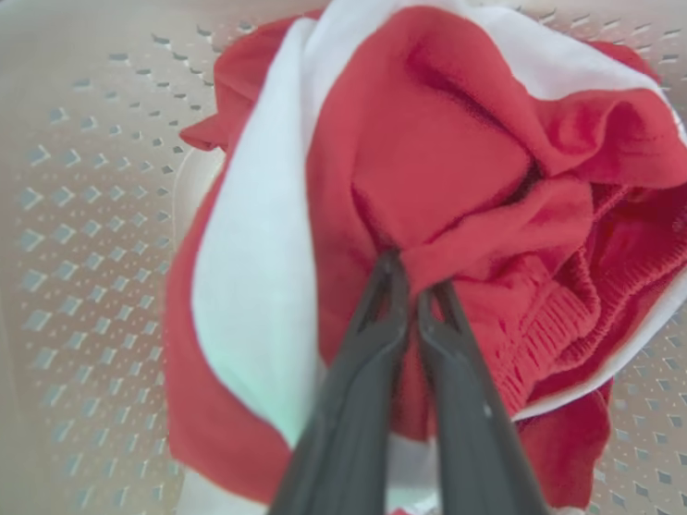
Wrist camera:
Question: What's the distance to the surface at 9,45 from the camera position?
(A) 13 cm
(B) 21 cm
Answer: (A)

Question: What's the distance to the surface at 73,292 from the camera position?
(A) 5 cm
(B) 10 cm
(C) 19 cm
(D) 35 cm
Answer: (C)

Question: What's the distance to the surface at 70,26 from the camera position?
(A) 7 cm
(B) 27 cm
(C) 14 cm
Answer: (C)

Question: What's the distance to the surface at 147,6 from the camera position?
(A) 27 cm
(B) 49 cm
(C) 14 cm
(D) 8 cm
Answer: (C)

